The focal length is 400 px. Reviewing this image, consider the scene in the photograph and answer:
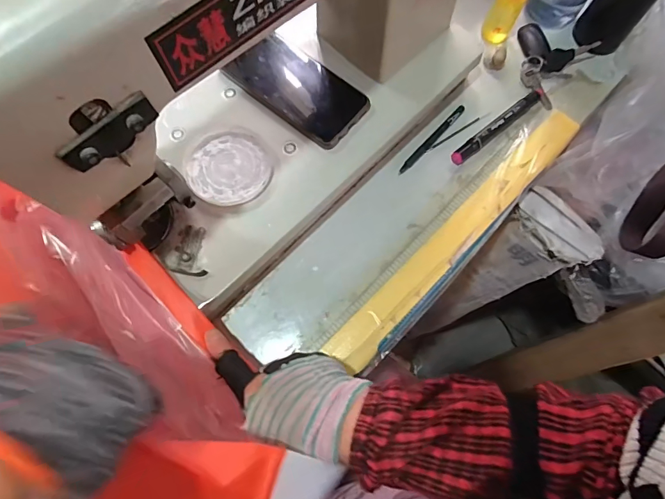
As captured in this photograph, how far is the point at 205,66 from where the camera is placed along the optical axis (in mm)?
265

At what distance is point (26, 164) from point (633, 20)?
66.1cm

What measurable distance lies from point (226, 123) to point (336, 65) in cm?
14.6

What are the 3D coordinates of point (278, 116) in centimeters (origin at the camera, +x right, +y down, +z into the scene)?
(-6.0, -14.9, 44.9)

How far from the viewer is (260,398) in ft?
1.07

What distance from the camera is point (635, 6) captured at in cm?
48.3

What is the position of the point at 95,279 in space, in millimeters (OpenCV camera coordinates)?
(-222, 28, 383)

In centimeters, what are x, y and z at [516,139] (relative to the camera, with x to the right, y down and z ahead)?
(23.4, -14.0, 50.4)

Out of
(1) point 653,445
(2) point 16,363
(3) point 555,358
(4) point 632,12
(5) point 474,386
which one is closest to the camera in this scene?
(2) point 16,363

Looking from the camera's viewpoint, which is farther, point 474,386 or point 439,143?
point 439,143

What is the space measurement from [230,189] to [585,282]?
0.48 metres

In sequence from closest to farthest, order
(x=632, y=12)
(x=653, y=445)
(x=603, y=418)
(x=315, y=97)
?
(x=653, y=445) < (x=603, y=418) < (x=315, y=97) < (x=632, y=12)

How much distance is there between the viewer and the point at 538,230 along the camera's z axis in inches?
20.87

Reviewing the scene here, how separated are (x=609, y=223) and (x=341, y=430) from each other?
0.45m

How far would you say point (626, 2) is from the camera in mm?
485

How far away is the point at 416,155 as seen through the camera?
0.49 meters

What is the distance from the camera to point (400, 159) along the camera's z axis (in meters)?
0.49

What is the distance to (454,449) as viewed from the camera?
27.2 centimetres

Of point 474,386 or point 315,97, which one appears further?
point 315,97

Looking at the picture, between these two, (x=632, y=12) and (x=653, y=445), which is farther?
(x=632, y=12)

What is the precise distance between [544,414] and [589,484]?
44mm

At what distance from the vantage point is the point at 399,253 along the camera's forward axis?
0.46 meters

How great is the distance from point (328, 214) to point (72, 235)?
261 millimetres
